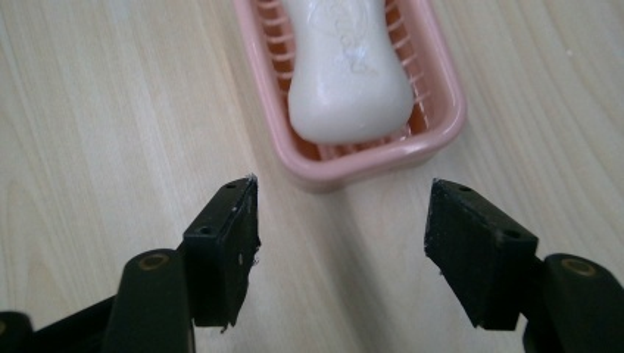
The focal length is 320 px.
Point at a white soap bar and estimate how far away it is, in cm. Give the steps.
Location: (352, 93)
Endpoints: (292, 73), (401, 67)
Size in the image = √((401 − 292)² + (73 − 67)²) = 109 px
True size ≈ 4.3 cm
Distance from the camera = focal length × true size ÷ size in the image = 320 × 4.3 ÷ 109 = 12.6 cm
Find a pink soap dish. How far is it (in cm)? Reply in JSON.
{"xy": [324, 165], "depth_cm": 13.2}
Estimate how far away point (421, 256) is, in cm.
15.9
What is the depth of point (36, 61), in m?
0.174
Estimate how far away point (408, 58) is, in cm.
15.3
